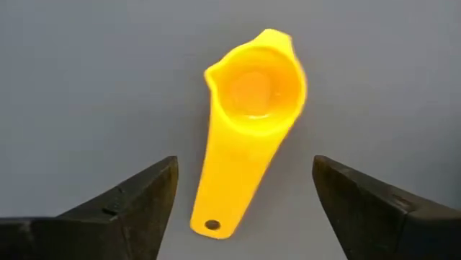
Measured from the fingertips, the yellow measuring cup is 6.8 cm away.
